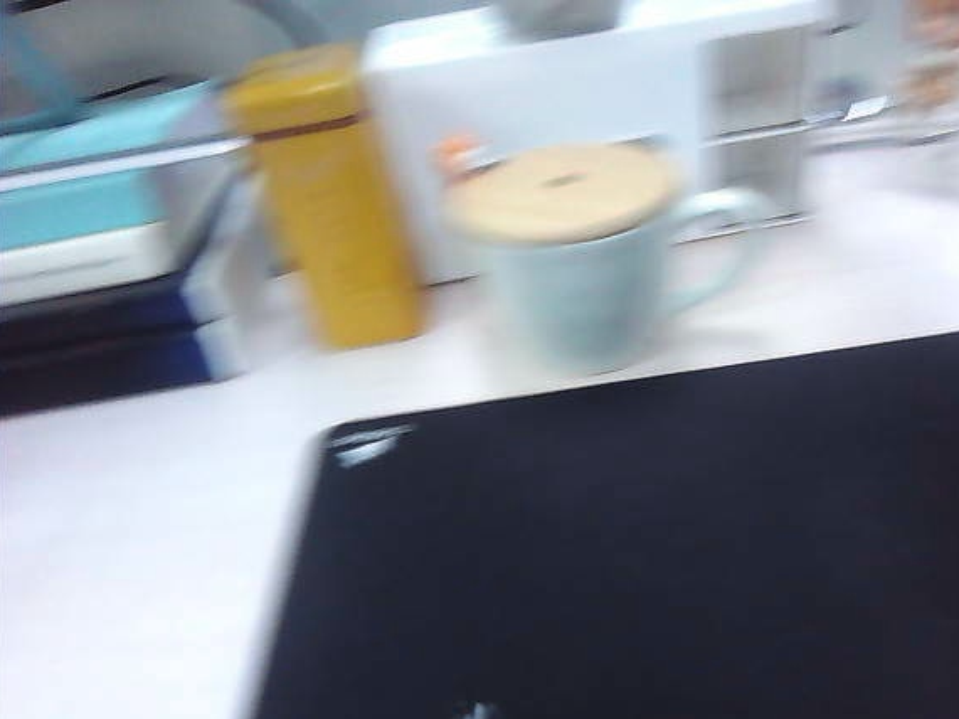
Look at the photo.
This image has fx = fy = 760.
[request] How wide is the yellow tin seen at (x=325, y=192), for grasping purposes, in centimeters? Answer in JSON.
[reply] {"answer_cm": 5.8}
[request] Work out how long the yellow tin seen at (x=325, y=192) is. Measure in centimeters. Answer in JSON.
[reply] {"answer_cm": 14.2}
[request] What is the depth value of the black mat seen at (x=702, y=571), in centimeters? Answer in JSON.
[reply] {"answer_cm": 25.0}
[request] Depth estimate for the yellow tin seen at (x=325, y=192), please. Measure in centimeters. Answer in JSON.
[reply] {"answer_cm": 34.4}
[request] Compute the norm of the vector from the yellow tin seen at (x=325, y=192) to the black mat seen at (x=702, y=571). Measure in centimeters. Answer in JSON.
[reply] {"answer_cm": 23.1}
